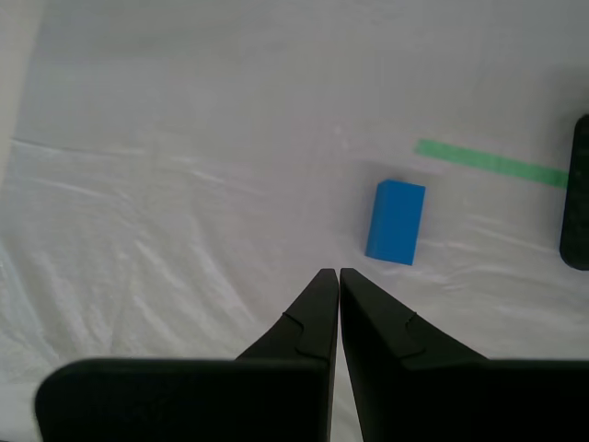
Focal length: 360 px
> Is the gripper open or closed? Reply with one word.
Closed
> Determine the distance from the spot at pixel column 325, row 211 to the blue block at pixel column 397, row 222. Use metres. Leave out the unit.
0.077
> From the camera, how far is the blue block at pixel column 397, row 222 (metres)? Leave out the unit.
0.356
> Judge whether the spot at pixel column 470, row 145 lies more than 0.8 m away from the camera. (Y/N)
N.
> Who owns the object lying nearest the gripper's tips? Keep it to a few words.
Can't tell from the photo.
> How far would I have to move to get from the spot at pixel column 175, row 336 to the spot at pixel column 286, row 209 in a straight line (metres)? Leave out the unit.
0.177
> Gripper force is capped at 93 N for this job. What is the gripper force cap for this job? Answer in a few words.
93 N
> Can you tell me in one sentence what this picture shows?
A dark gripper points at a blue block on a wrinkled pale sheet, with a green strip and part of a dark rounded object to the right.
